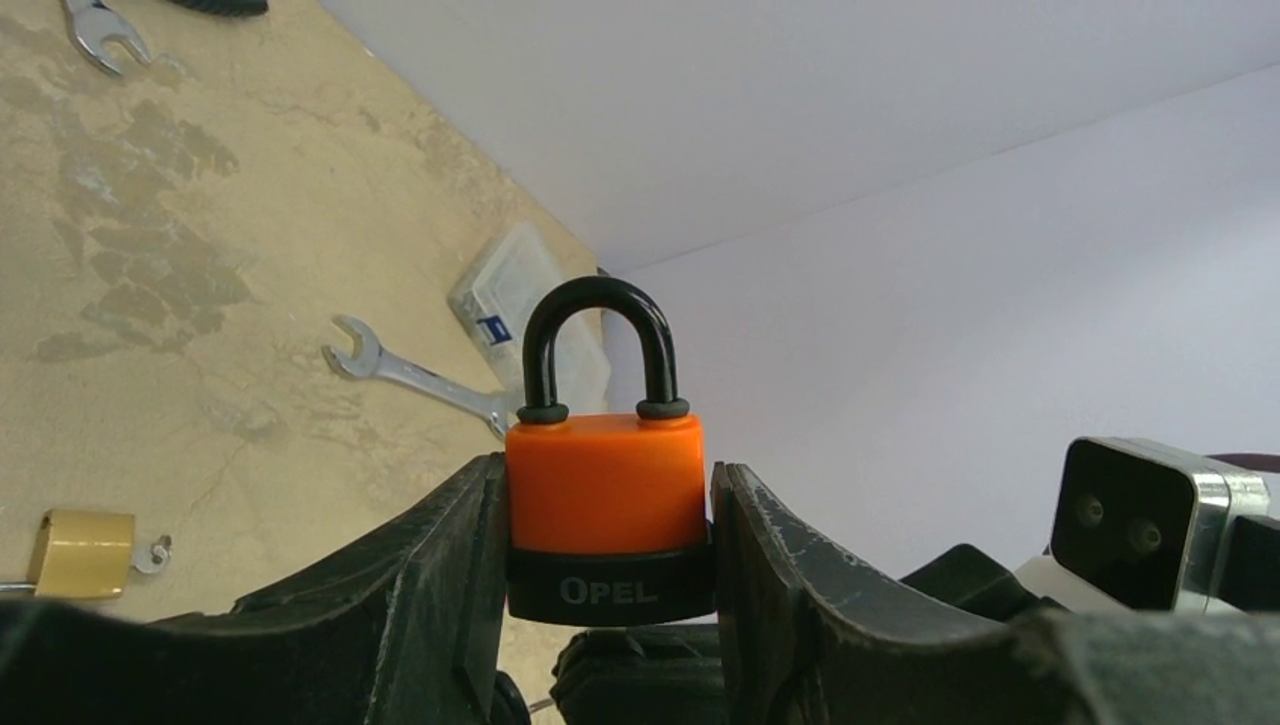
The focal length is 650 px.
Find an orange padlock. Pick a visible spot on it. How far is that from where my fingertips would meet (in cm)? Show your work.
Where the fingertips would meet: at (615, 475), depth: about 14.8 cm
Orange padlock: at (610, 562), depth: about 12.1 cm
Ahead = object depth - fingertip depth = 12.1 - 14.8 = -2.7 cm
Right of the fingertips: about 0.1 cm
Down from the fingertips: about 1.2 cm
Total distance = sqrt(ahead^2 + right^2 + down^2) = sqrt((-2.7)^2 + 0.1^2 + 1.2^2) = 3.0 cm
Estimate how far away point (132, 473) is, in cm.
31.1
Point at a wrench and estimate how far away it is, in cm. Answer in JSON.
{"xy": [370, 363], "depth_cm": 46.3}
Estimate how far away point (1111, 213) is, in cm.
71.0
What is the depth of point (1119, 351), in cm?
66.4
